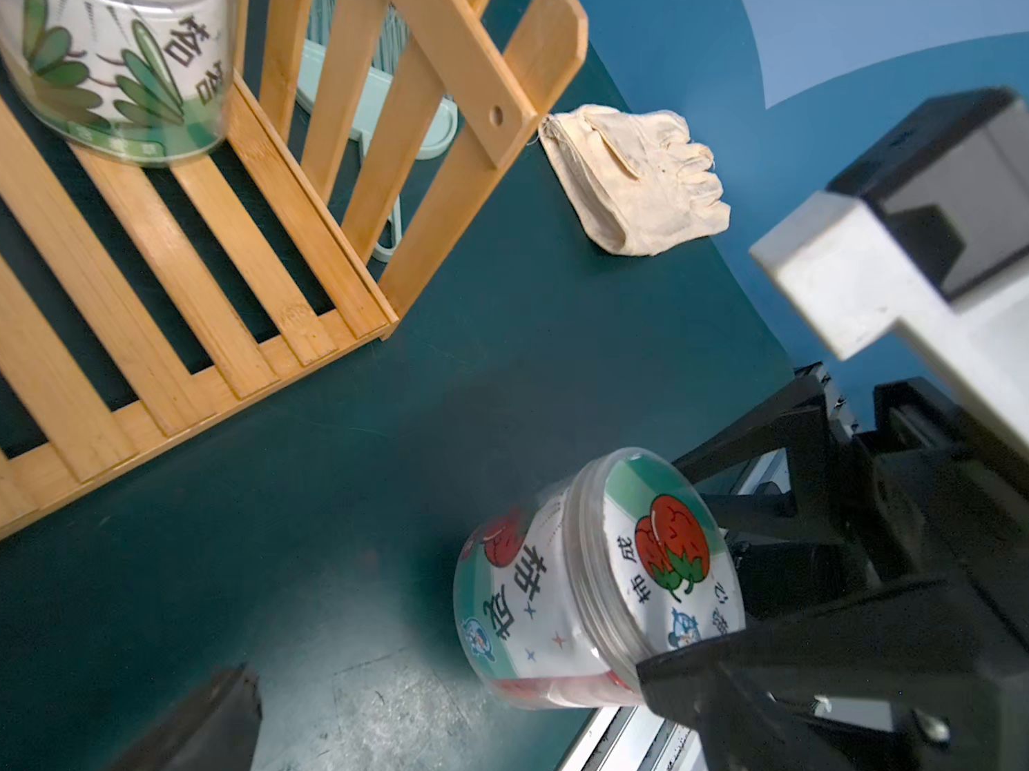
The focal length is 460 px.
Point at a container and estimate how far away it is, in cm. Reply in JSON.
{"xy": [594, 581], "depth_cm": 14.9}
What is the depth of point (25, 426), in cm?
16.8
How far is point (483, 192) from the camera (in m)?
0.164
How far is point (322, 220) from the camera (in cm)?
23.9
